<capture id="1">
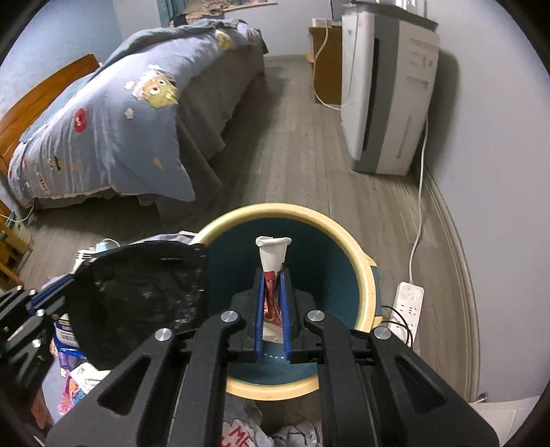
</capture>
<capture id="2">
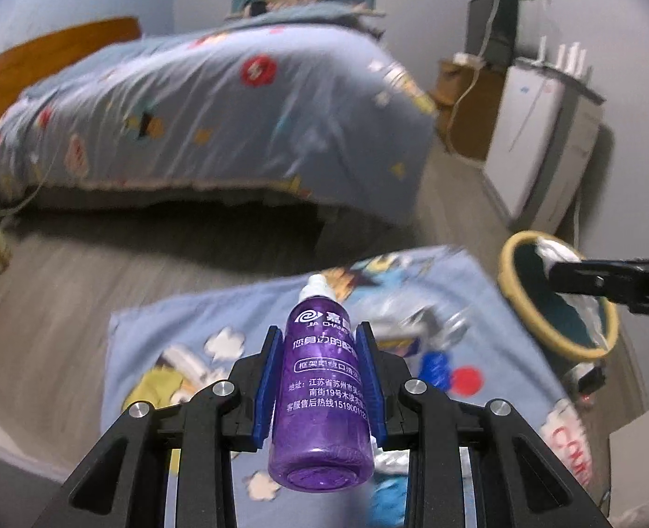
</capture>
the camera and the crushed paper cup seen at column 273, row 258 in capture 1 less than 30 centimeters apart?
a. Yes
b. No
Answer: a.
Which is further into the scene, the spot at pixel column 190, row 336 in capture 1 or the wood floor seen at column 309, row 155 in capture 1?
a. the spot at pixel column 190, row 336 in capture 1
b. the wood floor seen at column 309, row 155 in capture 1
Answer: b.
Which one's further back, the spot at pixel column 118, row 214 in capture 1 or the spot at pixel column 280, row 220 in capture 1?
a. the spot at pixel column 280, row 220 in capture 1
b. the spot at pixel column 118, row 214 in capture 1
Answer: b.
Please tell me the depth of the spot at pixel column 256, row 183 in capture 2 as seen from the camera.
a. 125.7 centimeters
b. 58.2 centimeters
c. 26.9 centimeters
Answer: b.
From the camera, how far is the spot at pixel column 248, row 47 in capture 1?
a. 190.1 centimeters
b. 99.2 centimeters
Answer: b.
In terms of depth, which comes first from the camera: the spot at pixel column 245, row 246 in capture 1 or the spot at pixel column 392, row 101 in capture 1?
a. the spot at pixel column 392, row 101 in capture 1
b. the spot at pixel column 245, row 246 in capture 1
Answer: b.
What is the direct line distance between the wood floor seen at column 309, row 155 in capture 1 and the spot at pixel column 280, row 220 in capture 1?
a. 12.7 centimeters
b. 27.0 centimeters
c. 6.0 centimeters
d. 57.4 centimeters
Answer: d.
